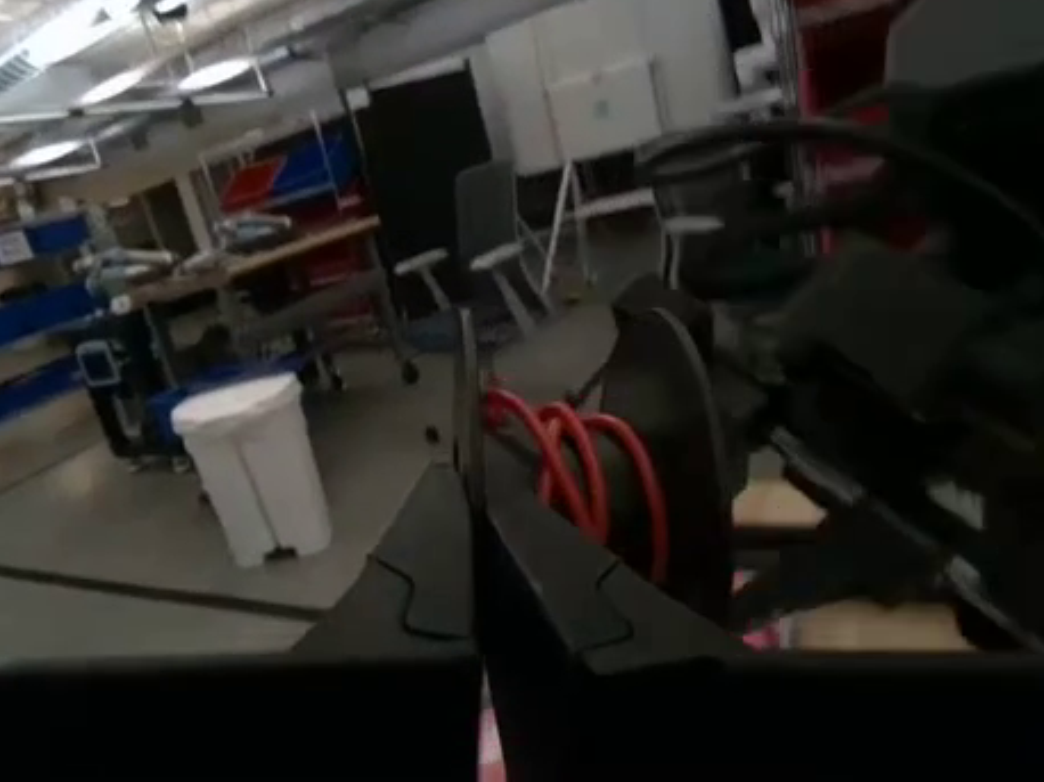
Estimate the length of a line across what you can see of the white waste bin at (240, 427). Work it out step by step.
Actual size ≈ 38.0 cm
Edge pixels: (204, 484), (313, 459)
Apparent size = sqrt((313 - 204)^2 + (484 - 459)^2) = 112 px
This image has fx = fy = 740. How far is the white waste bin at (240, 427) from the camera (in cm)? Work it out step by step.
Distance from the camera = focal length * actual size / apparent size = 740 * 38.0 / 112 = 251.1 cm
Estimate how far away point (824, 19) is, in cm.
151.5
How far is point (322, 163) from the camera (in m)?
4.725
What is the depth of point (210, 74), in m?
5.626
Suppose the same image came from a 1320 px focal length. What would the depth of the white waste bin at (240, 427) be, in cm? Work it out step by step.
Distance from the camera = focal length * actual size / apparent size = 1320 * 38.0 / 112 = 447.9 cm
